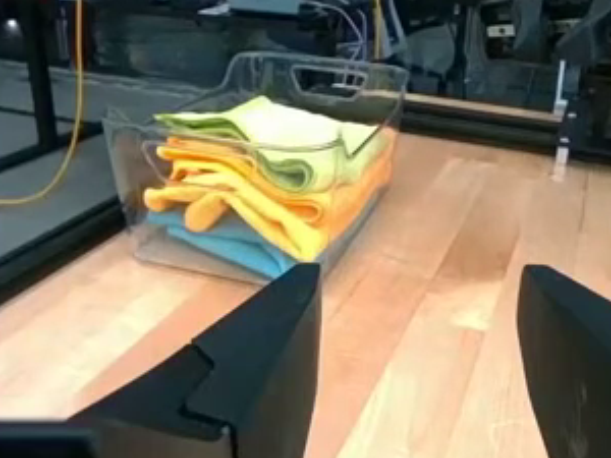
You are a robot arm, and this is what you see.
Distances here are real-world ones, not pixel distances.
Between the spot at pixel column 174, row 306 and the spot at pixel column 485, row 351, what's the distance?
19 centimetres.
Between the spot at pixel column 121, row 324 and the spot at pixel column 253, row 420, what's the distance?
36 centimetres.
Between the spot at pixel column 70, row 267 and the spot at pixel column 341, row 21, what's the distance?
206 centimetres.
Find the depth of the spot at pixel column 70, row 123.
344 centimetres.
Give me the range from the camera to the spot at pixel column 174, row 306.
43 centimetres.
